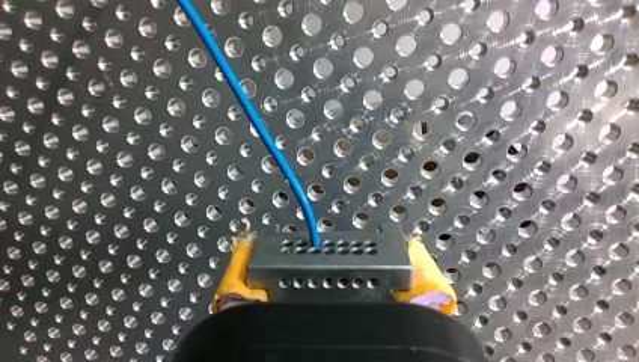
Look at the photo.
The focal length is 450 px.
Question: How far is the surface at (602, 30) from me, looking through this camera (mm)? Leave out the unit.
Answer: 194

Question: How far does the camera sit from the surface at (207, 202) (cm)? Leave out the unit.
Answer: 25.3

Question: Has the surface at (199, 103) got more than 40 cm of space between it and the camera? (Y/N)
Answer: N.

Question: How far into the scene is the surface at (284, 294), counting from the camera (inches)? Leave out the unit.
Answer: 4.6

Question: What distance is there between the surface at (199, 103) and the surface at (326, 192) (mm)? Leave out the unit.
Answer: 80

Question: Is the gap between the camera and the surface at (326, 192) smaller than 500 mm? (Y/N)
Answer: Y.

